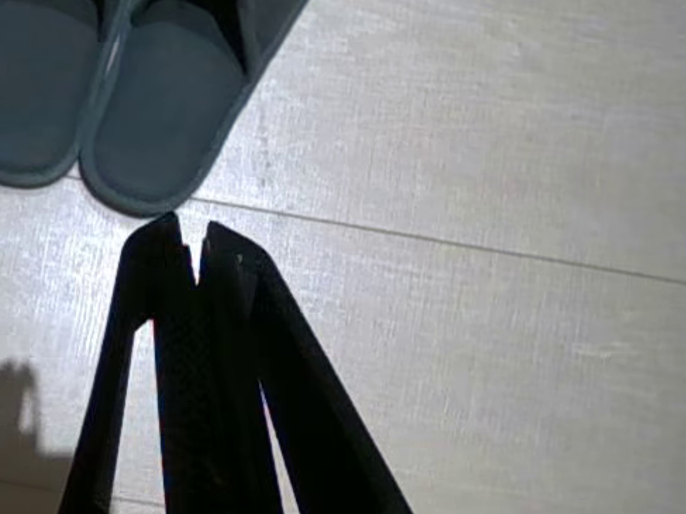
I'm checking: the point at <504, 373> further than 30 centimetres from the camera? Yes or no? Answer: Yes.
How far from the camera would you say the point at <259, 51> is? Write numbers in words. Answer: Fifty-eight centimetres.
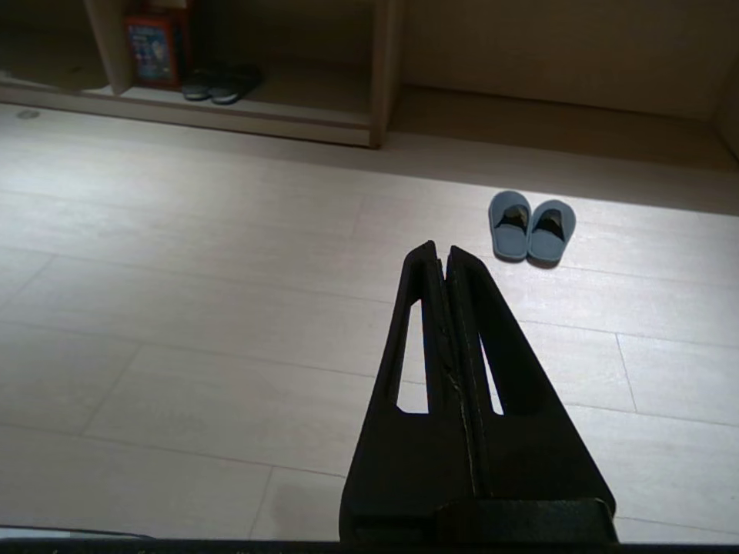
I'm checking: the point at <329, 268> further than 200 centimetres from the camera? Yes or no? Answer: No.
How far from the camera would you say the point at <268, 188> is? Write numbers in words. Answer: One hundred thirty-six centimetres.
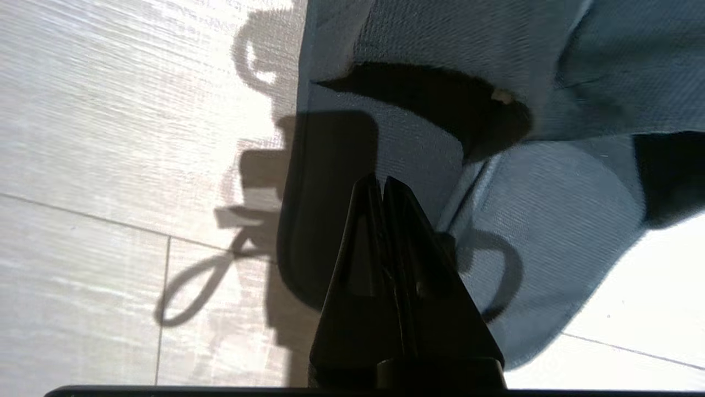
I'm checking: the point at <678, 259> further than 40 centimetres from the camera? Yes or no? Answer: No.
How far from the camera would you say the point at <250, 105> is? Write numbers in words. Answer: Seventeen centimetres.
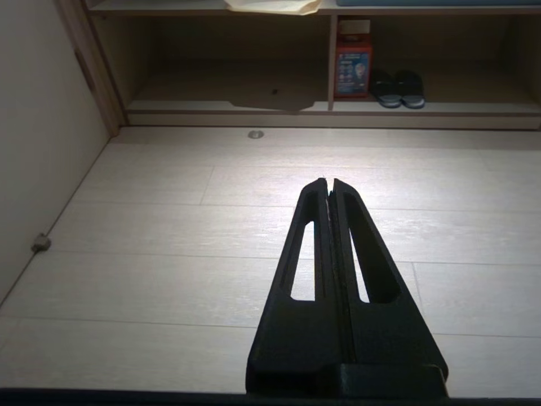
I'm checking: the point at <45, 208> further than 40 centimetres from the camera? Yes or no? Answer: Yes.
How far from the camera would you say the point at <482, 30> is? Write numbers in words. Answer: One hundred fifty-three centimetres.
